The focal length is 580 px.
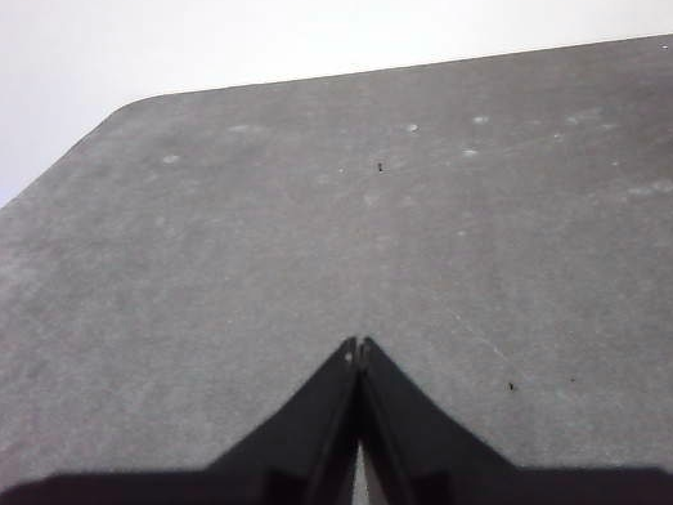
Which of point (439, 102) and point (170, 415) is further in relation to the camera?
point (439, 102)

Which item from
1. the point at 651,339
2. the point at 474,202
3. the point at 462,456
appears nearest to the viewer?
the point at 462,456

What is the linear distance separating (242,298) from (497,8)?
0.50m

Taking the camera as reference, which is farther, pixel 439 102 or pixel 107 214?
pixel 439 102

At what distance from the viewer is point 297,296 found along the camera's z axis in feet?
1.18

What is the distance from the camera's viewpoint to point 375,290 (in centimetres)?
35.0

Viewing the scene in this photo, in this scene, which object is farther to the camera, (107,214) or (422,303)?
(107,214)

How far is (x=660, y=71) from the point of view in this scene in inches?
22.46

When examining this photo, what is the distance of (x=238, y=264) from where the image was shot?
399 mm

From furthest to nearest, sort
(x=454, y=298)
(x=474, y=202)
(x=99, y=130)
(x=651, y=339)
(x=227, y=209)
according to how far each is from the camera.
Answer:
(x=99, y=130) > (x=227, y=209) > (x=474, y=202) > (x=454, y=298) > (x=651, y=339)

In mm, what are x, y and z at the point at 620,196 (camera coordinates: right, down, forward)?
(194, -38, 392)

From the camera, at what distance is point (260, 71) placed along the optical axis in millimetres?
735

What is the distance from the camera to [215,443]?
0.28m

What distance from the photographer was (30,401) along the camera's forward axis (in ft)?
1.05

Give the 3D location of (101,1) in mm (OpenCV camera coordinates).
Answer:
(-281, -300, 707)

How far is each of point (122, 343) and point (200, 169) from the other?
0.24 m

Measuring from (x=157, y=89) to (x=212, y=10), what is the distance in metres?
0.13

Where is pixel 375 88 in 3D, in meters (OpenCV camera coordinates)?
(0.044, -0.189, 0.667)

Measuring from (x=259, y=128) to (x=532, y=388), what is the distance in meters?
0.44

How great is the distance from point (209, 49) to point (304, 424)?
708 millimetres

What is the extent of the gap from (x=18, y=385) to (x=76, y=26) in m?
0.55

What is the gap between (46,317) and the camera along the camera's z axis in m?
0.38

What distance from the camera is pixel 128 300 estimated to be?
15.13 inches
